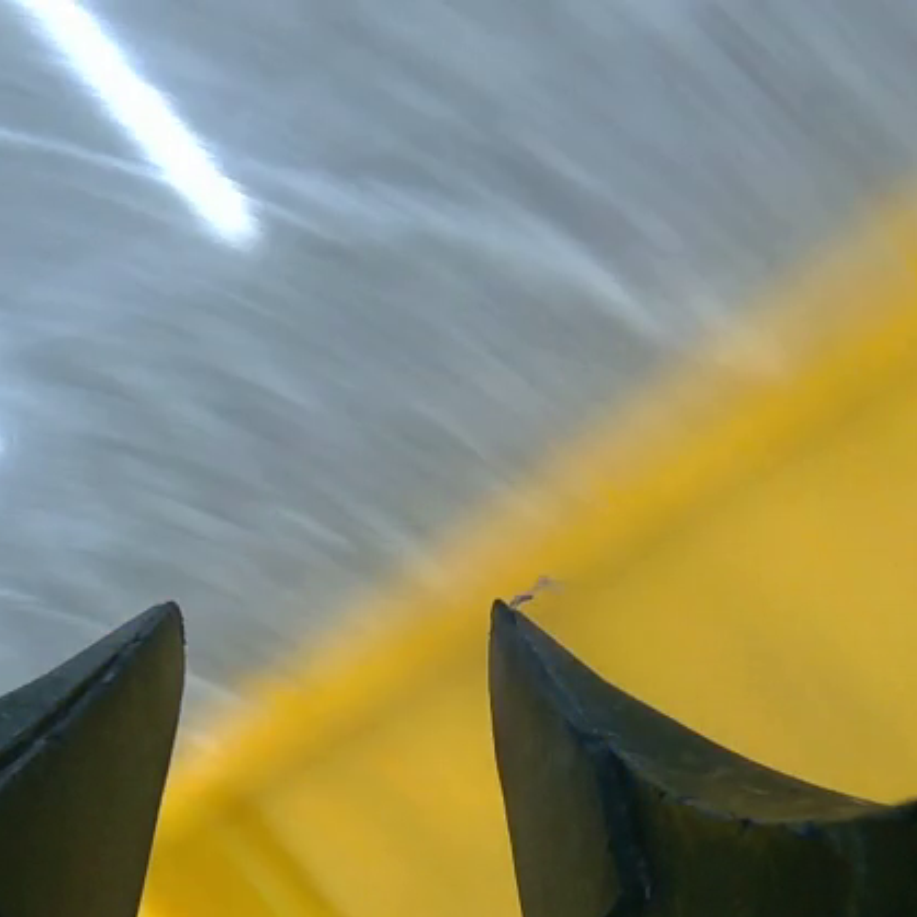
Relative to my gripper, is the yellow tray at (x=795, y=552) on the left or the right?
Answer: right
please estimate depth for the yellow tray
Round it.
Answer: 12 inches
